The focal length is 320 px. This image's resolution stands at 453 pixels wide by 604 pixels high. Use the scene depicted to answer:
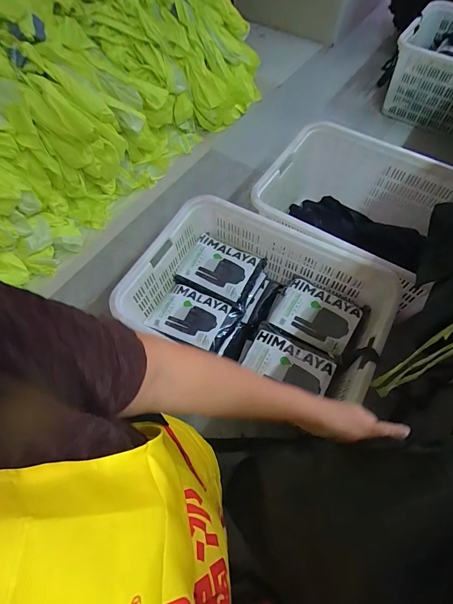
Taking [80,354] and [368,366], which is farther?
[368,366]

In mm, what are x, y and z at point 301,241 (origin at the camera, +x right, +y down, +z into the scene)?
(272, -220, 1178)

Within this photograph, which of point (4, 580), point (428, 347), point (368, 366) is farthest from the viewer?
point (368, 366)

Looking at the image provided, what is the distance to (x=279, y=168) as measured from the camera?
1.321 meters

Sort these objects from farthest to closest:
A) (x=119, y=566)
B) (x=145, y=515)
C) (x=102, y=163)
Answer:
(x=102, y=163)
(x=145, y=515)
(x=119, y=566)

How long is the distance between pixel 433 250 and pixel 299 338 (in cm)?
51.1

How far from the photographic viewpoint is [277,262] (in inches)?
50.66

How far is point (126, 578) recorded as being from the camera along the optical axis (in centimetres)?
17.0

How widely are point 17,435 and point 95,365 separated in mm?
73

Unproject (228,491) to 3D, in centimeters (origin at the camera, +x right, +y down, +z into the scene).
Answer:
(0.6, 55.6, 95.1)

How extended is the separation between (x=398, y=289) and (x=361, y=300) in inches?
5.07

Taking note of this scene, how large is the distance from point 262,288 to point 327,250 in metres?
0.313

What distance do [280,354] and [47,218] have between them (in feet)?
3.965

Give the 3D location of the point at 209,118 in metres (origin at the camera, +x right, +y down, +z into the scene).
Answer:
(-0.098, -1.084, 1.922)

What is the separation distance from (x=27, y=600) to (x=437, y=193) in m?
1.664

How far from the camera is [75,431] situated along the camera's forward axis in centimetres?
19.2

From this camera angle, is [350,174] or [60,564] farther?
[350,174]

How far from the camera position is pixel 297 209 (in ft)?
5.244

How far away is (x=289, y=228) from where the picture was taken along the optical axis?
1.179 meters

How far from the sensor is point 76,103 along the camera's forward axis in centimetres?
131.5

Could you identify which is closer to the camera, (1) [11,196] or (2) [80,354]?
(2) [80,354]

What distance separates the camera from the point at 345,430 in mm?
390

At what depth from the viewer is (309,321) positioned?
1160mm
